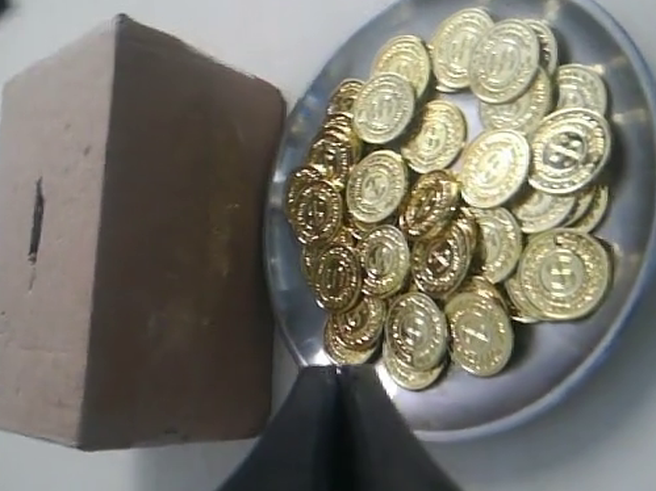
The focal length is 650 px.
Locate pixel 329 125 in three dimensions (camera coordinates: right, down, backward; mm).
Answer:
(1, -61, -329)

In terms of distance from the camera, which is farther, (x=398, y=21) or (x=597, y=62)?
(x=398, y=21)

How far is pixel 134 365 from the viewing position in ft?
0.938

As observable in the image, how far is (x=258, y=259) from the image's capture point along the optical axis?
345 mm

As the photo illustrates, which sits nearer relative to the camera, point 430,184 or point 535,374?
point 535,374

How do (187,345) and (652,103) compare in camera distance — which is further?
(187,345)

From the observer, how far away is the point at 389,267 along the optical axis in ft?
0.962

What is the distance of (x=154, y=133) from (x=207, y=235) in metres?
0.055

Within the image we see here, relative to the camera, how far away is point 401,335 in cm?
28.3

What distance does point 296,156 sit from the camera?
0.343 m

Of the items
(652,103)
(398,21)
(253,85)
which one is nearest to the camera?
(652,103)

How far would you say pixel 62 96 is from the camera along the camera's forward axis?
324 millimetres

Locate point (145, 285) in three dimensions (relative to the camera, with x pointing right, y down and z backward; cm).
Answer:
(-8.2, 1.8, -29.3)

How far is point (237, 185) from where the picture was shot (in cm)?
33.9

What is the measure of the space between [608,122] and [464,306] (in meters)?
0.088

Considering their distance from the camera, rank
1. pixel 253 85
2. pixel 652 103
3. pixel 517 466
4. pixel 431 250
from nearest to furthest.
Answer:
pixel 652 103 → pixel 517 466 → pixel 431 250 → pixel 253 85

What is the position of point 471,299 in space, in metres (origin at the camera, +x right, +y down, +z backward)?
(0.058, 0.022, -0.261)

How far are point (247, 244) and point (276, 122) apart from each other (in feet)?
0.241

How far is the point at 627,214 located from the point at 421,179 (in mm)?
92

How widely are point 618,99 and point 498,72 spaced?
50 mm

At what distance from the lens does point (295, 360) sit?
0.314 meters

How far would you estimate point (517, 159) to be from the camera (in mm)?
256

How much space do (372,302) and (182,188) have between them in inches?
4.20
